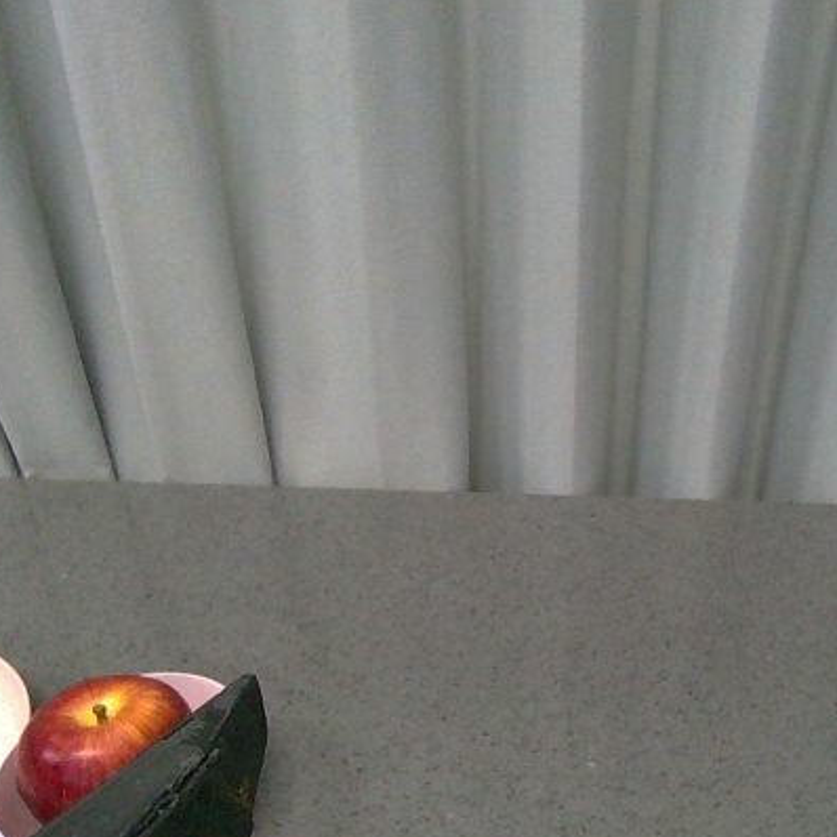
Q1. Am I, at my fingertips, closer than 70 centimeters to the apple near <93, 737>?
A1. yes

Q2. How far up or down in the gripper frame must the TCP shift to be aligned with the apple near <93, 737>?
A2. 20.9 centimeters down

